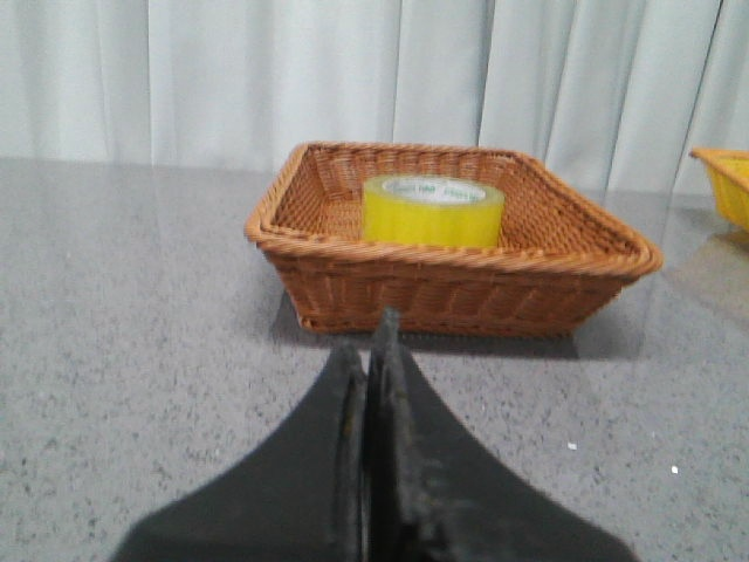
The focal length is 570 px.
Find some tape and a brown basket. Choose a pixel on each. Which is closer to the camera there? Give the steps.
Tape: pixel (410, 210), depth: about 40.6 cm
Brown basket: pixel (565, 256), depth: about 31.3 cm
Compare the depths: 31.3 < 40.6
Answer: brown basket
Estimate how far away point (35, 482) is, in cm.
22.6
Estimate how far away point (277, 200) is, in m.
0.389
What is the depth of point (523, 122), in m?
0.769
